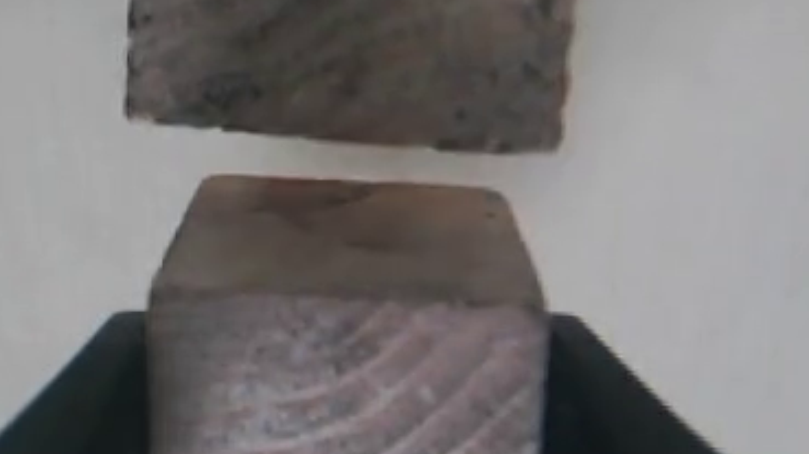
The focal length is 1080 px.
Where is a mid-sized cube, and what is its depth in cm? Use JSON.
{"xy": [349, 332], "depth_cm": 9.7}
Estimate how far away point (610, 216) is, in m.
0.167
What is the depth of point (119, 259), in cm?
17.5
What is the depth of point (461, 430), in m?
0.098
